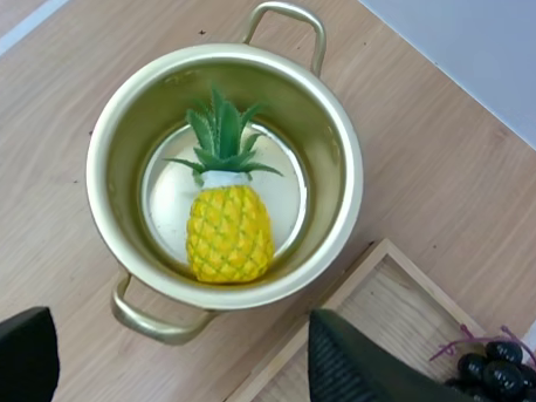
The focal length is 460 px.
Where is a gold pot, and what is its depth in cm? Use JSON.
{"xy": [141, 195], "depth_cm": 32.6}
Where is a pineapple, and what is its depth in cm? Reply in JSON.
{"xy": [228, 227], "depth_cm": 27.7}
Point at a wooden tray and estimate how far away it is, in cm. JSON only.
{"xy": [387, 298], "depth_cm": 31.9}
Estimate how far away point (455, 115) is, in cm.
36.2
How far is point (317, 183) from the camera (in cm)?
31.6
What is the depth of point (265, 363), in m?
0.297
